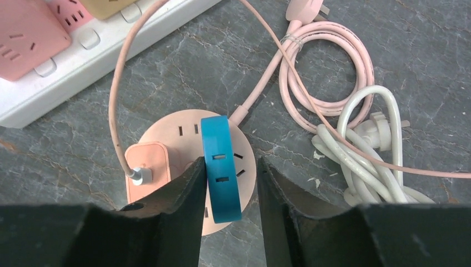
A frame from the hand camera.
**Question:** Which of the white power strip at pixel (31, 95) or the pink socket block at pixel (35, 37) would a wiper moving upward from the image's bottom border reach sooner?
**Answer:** the white power strip

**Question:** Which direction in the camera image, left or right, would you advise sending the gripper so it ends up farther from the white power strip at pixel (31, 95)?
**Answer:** right

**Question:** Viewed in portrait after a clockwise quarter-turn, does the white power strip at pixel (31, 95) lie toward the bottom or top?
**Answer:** top

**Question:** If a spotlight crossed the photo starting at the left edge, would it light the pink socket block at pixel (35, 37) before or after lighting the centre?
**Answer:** before

